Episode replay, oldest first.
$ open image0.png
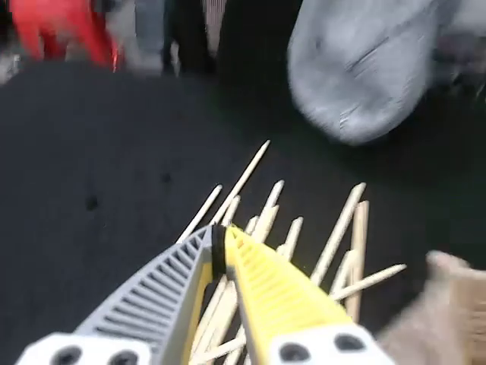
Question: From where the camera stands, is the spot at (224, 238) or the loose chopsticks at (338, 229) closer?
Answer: The spot at (224, 238) is closer to the camera.

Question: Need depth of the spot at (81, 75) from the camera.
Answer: It's about 49.3 cm away.

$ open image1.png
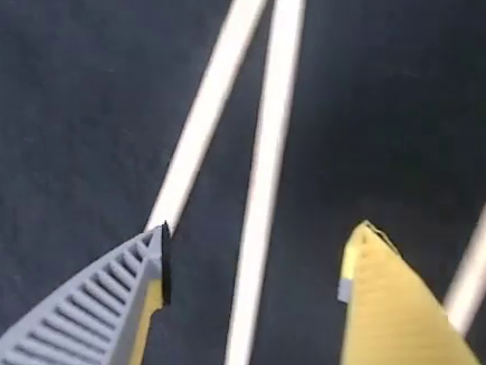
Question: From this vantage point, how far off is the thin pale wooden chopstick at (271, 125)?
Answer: Looks like 15.1 cm.

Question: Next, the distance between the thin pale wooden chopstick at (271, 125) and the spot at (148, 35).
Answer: It's about 4.7 cm.

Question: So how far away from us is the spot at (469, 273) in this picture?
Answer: Looks like 15.8 cm.

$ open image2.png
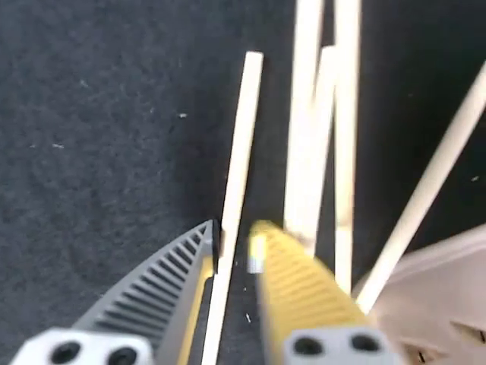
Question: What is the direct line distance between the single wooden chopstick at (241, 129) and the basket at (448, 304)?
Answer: Best guess: 11.5 cm.

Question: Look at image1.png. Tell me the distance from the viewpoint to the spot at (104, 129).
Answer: 15.6 cm.

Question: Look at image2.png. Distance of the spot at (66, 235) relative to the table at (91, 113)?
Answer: I'd say 5.3 cm.

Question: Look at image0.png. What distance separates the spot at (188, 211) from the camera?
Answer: 34.2 cm from the camera.

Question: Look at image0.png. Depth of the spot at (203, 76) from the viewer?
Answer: 47.6 cm.

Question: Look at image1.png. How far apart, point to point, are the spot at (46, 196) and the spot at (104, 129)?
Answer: approx 2.9 cm

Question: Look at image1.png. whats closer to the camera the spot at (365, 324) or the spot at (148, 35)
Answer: The spot at (365, 324), by the look of it.

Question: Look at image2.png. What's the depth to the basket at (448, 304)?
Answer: That's 14.6 cm.

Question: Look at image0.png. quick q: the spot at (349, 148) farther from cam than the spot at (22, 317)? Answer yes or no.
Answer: yes

